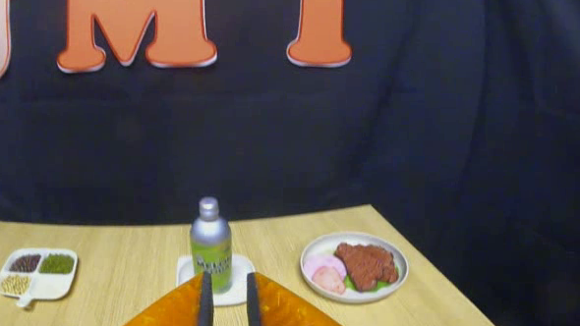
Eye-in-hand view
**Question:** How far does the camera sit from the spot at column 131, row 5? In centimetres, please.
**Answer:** 52 centimetres

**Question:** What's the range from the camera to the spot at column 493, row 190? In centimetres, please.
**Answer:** 75 centimetres

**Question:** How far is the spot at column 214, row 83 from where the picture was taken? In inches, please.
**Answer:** 25 inches

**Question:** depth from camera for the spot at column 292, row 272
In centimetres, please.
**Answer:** 55 centimetres

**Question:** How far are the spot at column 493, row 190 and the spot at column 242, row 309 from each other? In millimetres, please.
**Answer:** 710 millimetres

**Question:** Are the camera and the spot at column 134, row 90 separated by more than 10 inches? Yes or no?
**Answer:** yes

